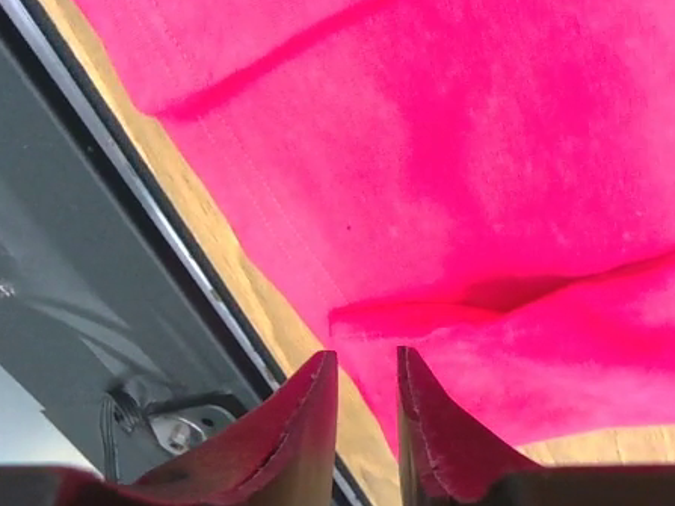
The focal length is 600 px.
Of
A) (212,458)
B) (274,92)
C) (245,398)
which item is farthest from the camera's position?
(245,398)

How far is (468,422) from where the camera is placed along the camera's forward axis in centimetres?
9.3

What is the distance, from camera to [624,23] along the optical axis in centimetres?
14.6

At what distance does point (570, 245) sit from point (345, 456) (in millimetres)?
158

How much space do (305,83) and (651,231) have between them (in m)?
0.113

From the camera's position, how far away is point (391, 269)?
209 mm

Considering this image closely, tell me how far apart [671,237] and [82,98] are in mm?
193

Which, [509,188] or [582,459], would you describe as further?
[582,459]

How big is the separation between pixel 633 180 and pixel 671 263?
0.032 m

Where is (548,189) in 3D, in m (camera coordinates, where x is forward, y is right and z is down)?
(0.177, 0.064, -0.019)

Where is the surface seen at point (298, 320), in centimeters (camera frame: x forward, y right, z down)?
(23.8, -1.5, 2.7)

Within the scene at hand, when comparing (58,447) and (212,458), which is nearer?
(212,458)

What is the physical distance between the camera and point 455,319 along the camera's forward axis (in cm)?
20.6

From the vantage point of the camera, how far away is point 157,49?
178 mm

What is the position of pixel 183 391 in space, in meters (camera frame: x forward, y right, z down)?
(0.296, -0.075, 0.068)

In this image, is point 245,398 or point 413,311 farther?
point 245,398

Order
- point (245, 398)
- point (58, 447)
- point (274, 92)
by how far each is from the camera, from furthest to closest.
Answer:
1. point (58, 447)
2. point (245, 398)
3. point (274, 92)

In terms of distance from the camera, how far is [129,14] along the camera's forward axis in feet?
0.575

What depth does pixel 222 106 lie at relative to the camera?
0.189 metres

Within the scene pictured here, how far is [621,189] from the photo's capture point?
0.171 m

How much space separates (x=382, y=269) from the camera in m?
0.210

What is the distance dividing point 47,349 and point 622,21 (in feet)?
0.880

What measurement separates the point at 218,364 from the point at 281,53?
0.147m
